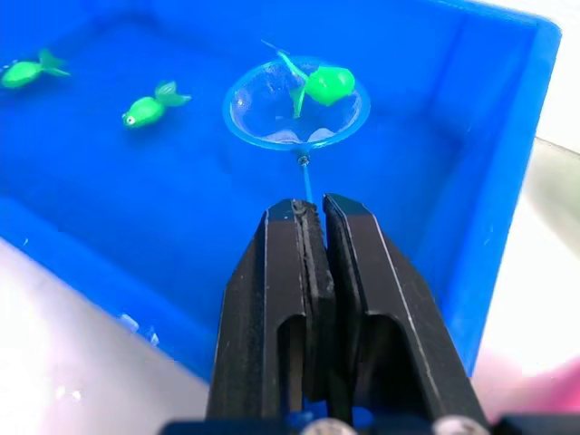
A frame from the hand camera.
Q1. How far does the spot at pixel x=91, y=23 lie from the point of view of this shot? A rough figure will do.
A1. 27 cm.

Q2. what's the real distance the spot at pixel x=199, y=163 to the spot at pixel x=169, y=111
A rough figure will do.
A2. 5 cm.

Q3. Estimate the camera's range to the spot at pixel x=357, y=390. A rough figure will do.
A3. 6 cm.

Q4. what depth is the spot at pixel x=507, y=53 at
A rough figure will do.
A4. 17 cm.

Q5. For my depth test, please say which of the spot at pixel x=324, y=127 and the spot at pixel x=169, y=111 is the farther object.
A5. The spot at pixel x=169, y=111.

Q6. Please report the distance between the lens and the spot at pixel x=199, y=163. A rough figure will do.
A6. 20 cm.

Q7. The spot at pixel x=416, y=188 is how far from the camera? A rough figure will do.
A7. 19 cm.

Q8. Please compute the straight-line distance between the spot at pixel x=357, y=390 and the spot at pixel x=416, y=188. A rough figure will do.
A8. 14 cm.

